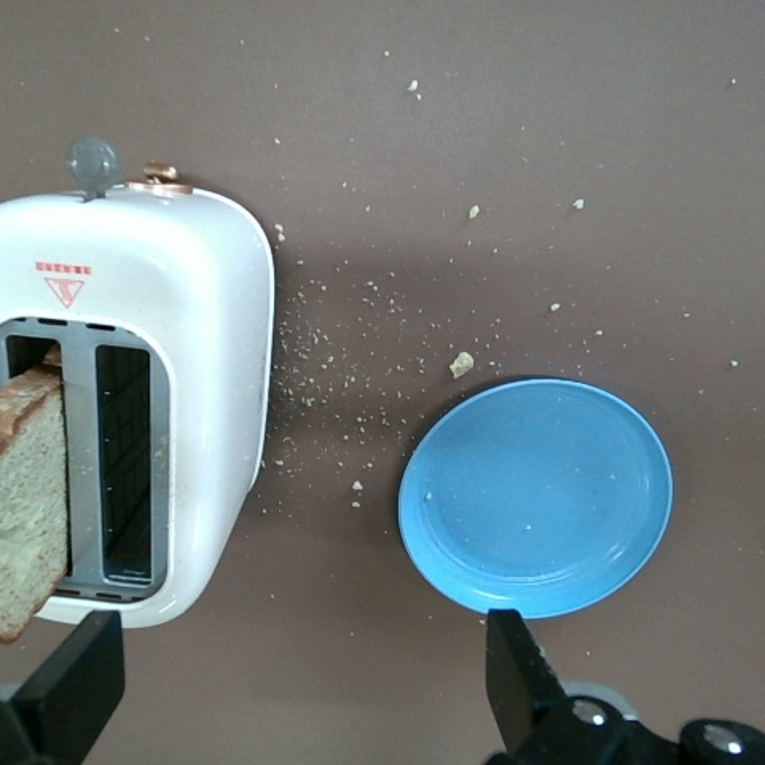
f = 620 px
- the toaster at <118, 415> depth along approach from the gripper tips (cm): 14.7
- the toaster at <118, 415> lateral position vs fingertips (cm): 10.4 left
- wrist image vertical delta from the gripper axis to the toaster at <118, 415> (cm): 3.7 up
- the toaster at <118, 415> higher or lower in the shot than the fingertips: higher
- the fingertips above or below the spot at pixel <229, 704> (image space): above
